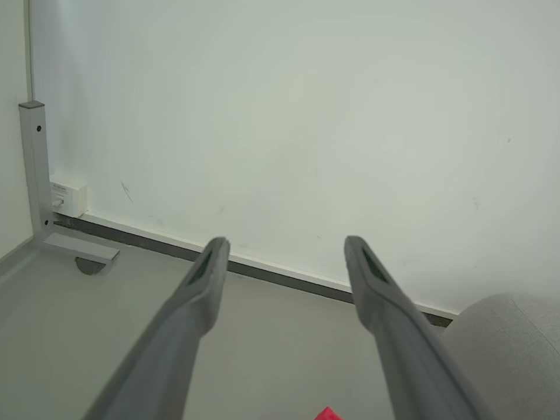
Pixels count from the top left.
The depth at the spot at (255, 334) is 0.699 m.
The camera sees the spot at (494, 88) at a depth of 0.623 m.
Out of the spot at (379, 324) and the spot at (455, 42), closest to the camera is the spot at (379, 324).
The estimated depth of the spot at (47, 227) from the camera is 0.655 m.
In camera coordinates, the spot at (133, 57) has a depth of 0.626 m.
